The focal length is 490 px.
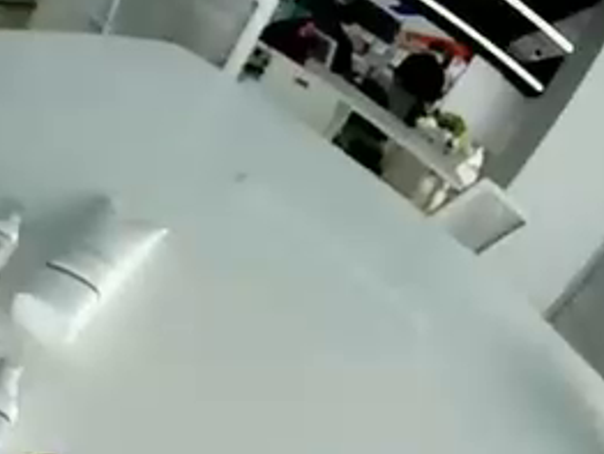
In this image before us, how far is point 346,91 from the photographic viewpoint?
286.8cm

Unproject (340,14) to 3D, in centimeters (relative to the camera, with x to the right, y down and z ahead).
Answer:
(46.3, -211.4, 459.4)

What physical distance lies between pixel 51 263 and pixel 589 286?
3.697 m

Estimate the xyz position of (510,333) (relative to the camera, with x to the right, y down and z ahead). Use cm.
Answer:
(40.8, 19.3, 86.2)

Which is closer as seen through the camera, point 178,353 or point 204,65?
point 178,353

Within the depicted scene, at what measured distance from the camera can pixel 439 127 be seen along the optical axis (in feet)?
16.142

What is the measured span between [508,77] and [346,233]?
511.2cm

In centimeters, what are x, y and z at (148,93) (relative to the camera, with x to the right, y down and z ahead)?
(-22.9, -20.9, 70.5)

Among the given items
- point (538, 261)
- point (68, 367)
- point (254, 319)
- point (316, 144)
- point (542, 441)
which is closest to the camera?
point (68, 367)

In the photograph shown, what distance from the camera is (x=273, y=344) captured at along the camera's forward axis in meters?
0.379

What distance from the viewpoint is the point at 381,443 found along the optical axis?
1.179 feet

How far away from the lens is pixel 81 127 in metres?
0.484

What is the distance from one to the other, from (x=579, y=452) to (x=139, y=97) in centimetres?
87.7

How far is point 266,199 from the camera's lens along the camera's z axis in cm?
62.6

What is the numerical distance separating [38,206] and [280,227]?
0.978ft

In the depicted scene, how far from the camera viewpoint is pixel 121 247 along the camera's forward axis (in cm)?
31.7

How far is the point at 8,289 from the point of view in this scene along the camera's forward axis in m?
0.252

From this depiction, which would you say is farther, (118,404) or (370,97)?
(370,97)

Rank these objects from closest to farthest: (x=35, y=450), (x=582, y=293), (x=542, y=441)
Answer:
1. (x=35, y=450)
2. (x=542, y=441)
3. (x=582, y=293)

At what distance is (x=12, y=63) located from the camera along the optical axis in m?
0.518

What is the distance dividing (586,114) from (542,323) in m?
1.992

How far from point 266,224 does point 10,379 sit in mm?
390

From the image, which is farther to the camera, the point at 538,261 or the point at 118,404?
the point at 538,261
